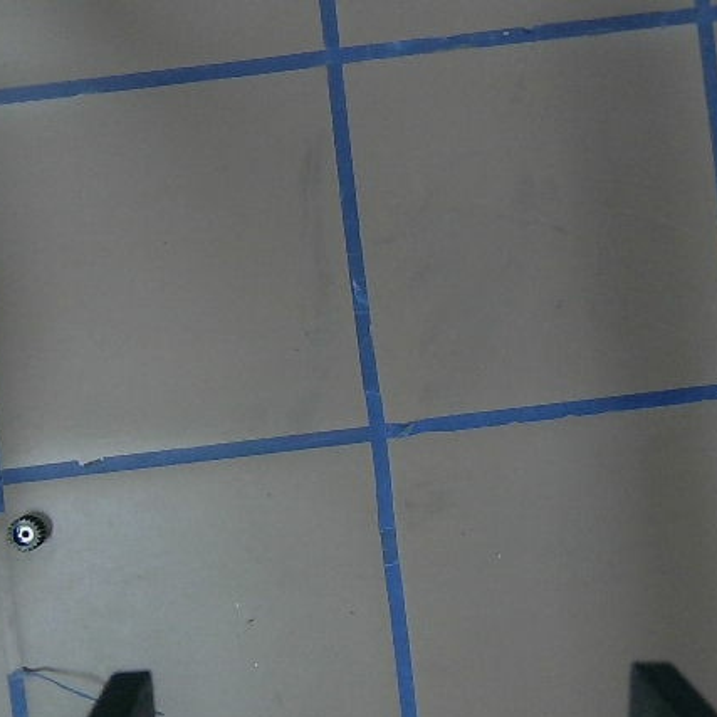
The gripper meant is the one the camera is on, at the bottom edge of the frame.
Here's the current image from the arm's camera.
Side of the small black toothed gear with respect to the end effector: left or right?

Left.

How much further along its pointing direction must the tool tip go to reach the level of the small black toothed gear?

Around 32.5 cm.

